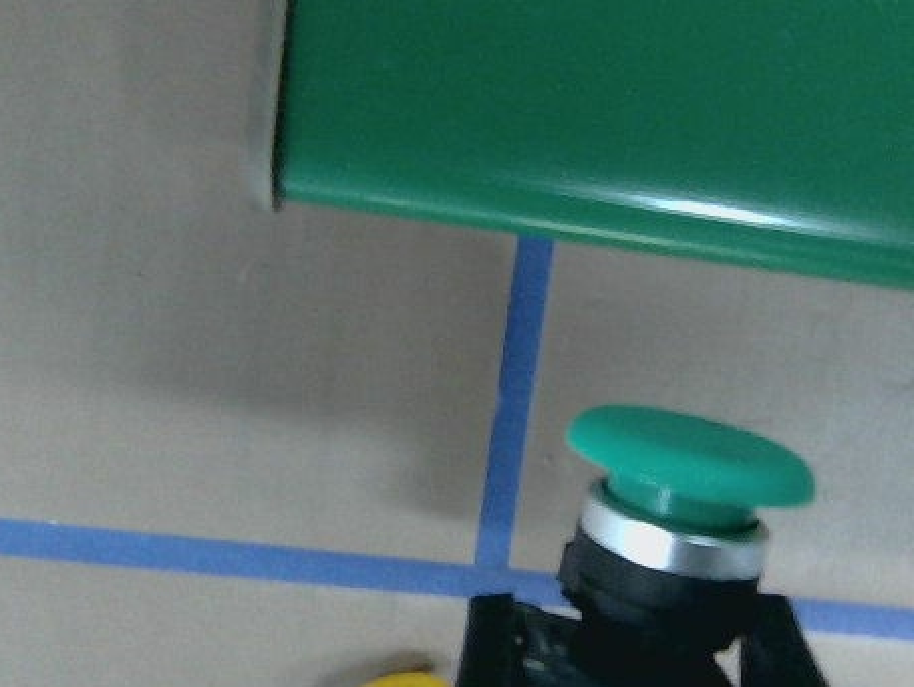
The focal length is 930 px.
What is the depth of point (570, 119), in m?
0.188
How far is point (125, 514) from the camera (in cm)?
25.3
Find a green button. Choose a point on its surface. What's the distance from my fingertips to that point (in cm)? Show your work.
Where the fingertips would meet: pixel (637, 644), depth ≈ 16.0 cm
Green button: pixel (687, 472), depth ≈ 14.6 cm
Forward = object depth - fingertip depth = 14.6 - 16.0 = -1.4 cm
Right of the fingertips ≈ 0.7 cm
Down from the fingertips ≈ -3.2 cm
Straight-line distance = sqrt(forward^2 + right^2 + down^2) = sqrt((-1.4)^2 + 0.7^2 + (-3.2)^2) = 3.6 cm
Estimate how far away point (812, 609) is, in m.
0.289
